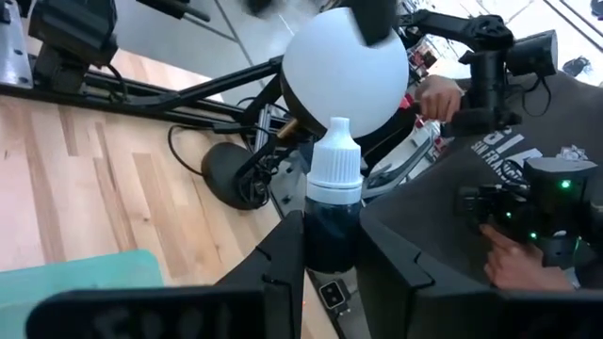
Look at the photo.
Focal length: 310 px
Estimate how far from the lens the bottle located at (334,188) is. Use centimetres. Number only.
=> 8.8
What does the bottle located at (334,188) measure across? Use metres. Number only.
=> 0.016
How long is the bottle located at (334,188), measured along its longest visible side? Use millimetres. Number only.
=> 47
